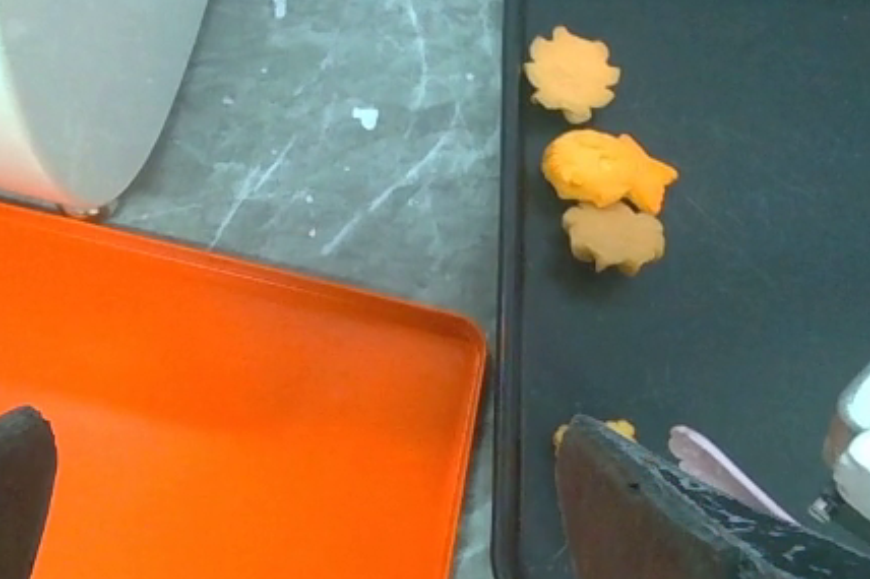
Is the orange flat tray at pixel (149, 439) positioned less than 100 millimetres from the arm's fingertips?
no

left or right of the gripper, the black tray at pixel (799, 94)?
Easy: right.

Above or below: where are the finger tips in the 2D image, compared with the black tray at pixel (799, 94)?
In the 2D image, the finger tips are below the black tray at pixel (799, 94).

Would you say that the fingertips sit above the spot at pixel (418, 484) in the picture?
Yes.

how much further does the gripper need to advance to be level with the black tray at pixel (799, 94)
I'd say 0.270 metres.

